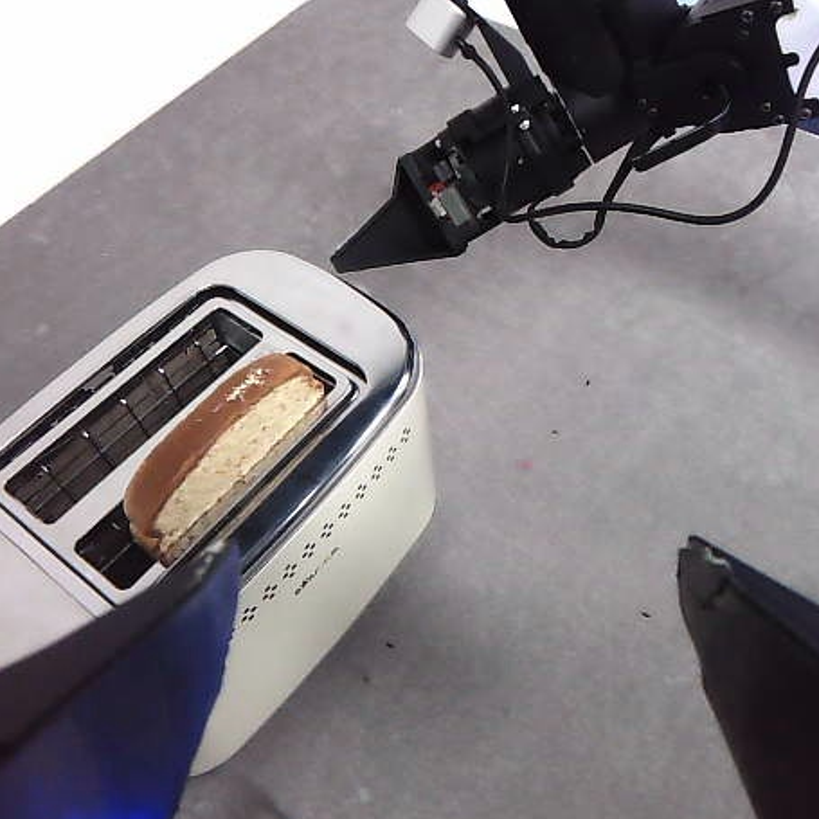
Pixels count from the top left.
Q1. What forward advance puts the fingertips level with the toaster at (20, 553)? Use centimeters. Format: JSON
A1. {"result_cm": 20.9}

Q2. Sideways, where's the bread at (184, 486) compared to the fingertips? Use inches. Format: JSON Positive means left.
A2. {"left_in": 4.5}

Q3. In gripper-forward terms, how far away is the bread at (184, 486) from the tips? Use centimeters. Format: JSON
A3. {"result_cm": 18.9}

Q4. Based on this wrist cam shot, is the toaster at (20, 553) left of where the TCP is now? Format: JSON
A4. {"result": true}

